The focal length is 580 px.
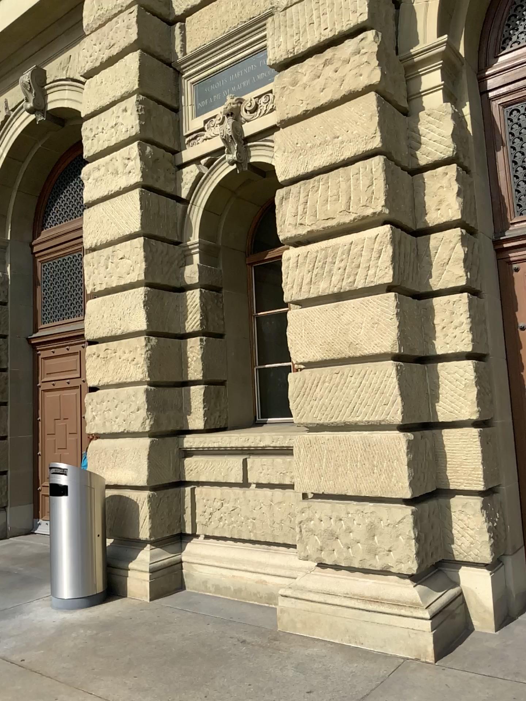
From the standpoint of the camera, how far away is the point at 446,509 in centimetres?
440

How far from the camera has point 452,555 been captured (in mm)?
4414

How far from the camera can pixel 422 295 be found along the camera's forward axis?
4.45m

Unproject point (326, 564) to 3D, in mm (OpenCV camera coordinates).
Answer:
(484, 1668, 4402)

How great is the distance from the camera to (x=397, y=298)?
4.45 m

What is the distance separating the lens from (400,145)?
4.51 meters

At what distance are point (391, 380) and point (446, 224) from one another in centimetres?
130

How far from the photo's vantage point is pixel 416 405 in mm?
4375

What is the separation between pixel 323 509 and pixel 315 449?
1.46 feet

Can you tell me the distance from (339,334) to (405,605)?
1.92 m

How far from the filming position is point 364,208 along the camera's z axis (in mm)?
4352

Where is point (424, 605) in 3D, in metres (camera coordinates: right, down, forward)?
(1.05, 1.70, 3.77)

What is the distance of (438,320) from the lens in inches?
176

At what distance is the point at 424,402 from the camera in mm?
4398

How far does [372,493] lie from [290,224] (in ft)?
6.99

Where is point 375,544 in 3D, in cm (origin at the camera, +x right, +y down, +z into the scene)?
(81, 144, 416)

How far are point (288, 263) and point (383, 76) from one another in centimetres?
158
